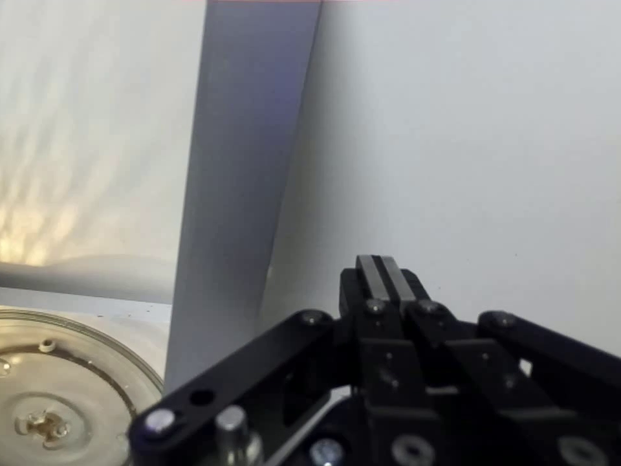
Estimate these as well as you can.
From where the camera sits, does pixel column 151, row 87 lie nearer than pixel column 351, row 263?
yes
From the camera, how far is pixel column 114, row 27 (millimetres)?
328 mm
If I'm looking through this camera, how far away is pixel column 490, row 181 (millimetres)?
395 mm
